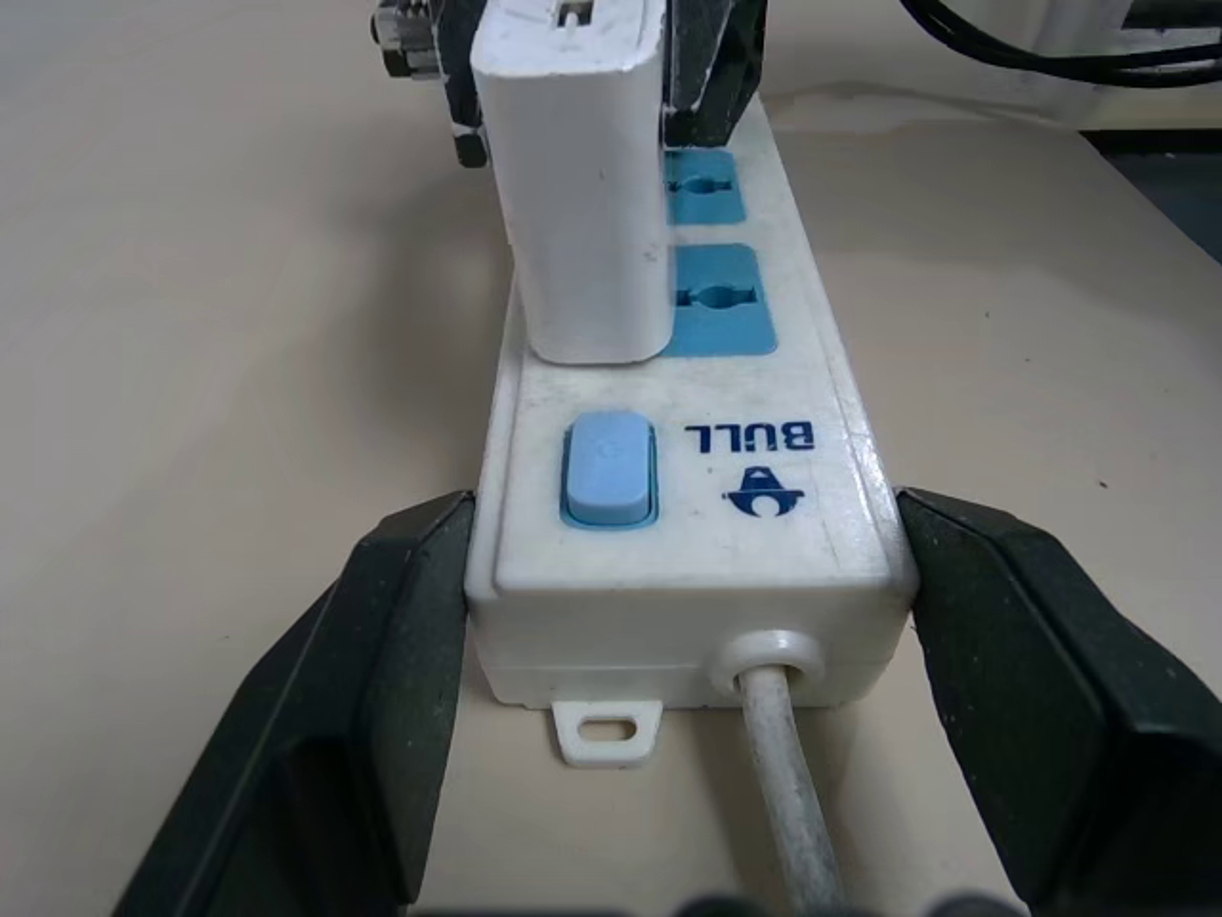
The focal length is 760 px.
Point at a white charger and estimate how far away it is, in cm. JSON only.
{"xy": [573, 182], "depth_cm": 9.8}
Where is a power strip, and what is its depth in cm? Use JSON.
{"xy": [695, 505], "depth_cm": 10.1}
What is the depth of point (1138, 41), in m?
0.238
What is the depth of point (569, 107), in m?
0.091
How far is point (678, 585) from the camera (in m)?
0.094
